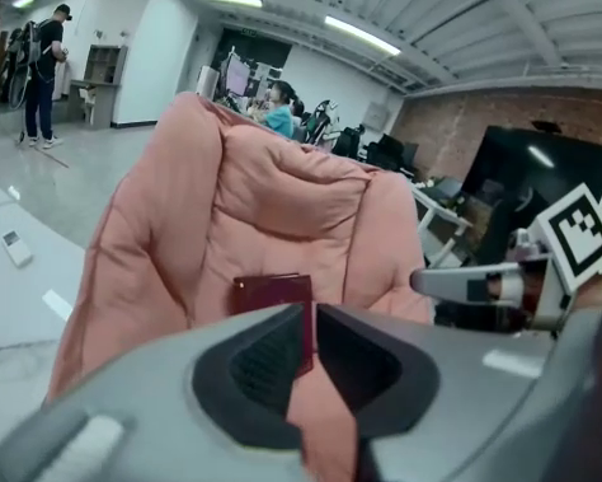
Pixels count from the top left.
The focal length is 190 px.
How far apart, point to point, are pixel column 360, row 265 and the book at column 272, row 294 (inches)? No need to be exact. About 9 in.
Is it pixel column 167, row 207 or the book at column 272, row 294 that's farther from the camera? The book at column 272, row 294.
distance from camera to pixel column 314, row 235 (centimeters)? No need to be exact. About 46 cm.
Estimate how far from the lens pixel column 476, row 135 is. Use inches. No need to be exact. About 67 in.
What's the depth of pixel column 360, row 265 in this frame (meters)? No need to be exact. About 0.47 m.
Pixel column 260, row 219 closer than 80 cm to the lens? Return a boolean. True
